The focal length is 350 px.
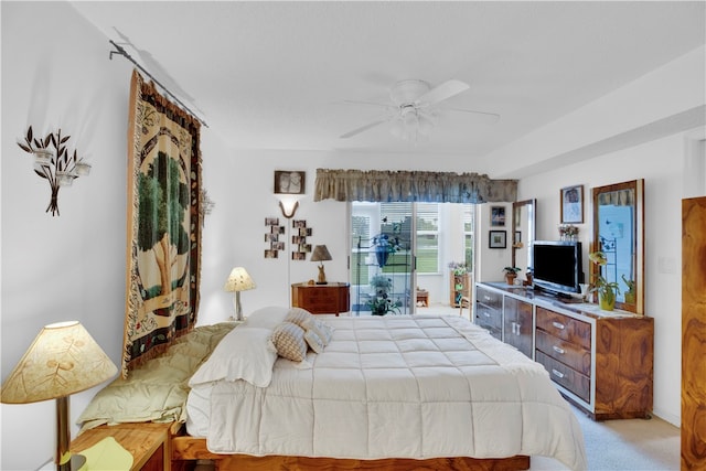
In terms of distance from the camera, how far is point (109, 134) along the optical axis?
1981 mm

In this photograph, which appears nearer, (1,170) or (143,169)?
(1,170)

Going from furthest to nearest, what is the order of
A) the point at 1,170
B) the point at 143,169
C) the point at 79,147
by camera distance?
the point at 143,169, the point at 79,147, the point at 1,170

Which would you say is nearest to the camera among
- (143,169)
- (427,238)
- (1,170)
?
(1,170)

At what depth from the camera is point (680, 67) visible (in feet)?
7.02

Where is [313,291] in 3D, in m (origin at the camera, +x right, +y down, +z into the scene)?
(-0.46, 0.66, 4.11)

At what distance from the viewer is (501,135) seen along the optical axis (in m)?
3.76

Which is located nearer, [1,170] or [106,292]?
[1,170]

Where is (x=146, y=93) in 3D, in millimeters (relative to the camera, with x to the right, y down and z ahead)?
(-1241, -854, 2090)

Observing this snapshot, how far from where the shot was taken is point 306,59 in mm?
2156

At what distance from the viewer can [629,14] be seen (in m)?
1.71

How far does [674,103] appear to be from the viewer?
219cm

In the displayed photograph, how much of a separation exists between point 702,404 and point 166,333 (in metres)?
2.93

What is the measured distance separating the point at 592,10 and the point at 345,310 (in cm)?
338

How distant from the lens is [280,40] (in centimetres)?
196

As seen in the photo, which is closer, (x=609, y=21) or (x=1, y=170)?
(x=1, y=170)

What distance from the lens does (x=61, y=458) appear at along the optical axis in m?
1.30

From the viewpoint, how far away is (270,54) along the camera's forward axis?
2.11 m

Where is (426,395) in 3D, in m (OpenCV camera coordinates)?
(0.41, 0.89, 1.94)

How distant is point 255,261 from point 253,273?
144 millimetres

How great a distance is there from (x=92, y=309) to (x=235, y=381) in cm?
84

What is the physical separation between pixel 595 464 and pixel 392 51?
2.91m

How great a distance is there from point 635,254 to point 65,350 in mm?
3800
